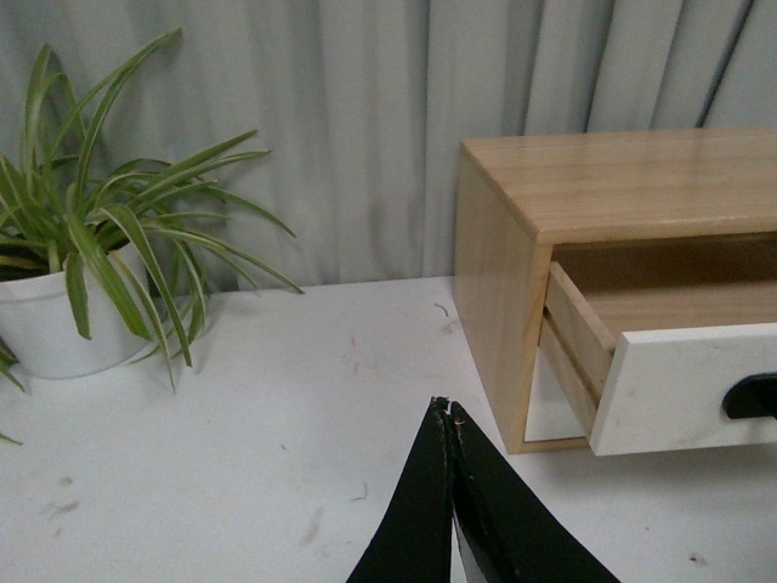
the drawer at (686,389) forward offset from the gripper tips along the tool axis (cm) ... 11.0
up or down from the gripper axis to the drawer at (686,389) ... down
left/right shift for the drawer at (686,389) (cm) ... 14.2 right
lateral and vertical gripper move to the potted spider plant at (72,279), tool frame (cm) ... 27.2 left; 11.8 down
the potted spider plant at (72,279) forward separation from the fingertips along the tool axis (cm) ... 27.8
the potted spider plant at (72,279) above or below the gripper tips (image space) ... above
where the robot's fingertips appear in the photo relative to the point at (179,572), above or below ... above
